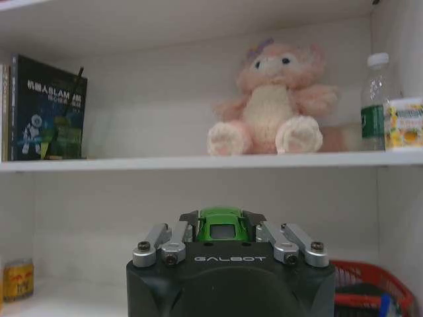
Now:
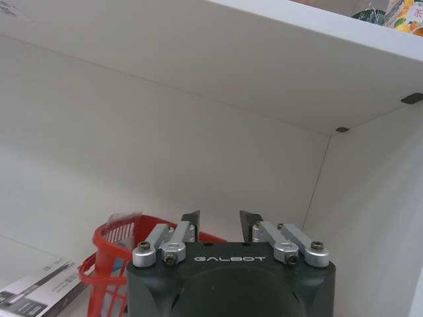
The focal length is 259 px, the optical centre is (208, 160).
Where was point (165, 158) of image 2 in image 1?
[264, 215]
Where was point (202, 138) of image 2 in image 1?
[285, 194]
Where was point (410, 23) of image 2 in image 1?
[399, 130]
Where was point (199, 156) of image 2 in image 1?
[287, 207]
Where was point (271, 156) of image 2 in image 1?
[337, 192]
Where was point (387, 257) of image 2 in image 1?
out of view
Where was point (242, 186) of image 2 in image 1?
[324, 218]
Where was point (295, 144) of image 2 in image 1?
[352, 179]
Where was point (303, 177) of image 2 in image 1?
[366, 200]
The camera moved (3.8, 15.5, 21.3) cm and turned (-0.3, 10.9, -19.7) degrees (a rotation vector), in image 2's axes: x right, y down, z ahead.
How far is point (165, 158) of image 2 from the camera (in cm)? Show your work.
Match in image 1: (264, 215)
Lens distortion: small
Corrected for the turn = (264, 215) rotated by (0.3, -10.9, 19.7) degrees = (194, 220)
Disparity in y = 220 - 158 = 62 px
Pixels from centre = 220 - 160 = 60 px
Depth = (focal length * move down - pixels from centre * move ahead) / disparity = (259 * 15.5 - 60 * 21.3) / 62 = (4014.5 - 1278) / 62 = 2736.5 / 62 = 44.1 cm
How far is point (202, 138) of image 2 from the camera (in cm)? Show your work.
Match in image 1: (285, 194)
Lens distortion: small
Corrected for the turn = (285, 194) rotated by (0.3, -10.9, 19.7) degrees = (220, 207)
Disparity in y = 207 - 138 = 69 px
Pixels from centre = 207 - 160 = 47 px
Depth = (focal length * move down - pixels from centre * move ahead) / disparity = (259 * 15.5 - 47 * 21.3) / 69 = (4014.5 - 1001.1) / 69 = 3013.4 / 69 = 43.7 cm
